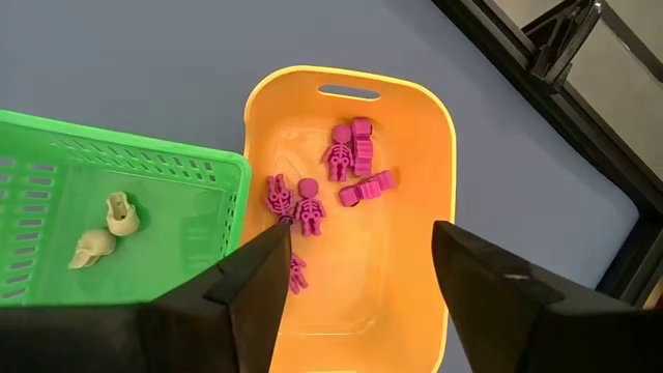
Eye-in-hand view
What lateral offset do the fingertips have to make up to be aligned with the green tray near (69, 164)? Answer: left 14.8 cm
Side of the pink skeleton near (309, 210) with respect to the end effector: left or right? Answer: left
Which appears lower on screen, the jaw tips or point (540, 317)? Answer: point (540, 317)
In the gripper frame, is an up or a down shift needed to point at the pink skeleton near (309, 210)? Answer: down
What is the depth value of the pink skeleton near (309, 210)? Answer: approximately 19.8 cm
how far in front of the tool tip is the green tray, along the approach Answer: approximately 7.4 cm
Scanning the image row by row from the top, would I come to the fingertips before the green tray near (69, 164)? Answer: no
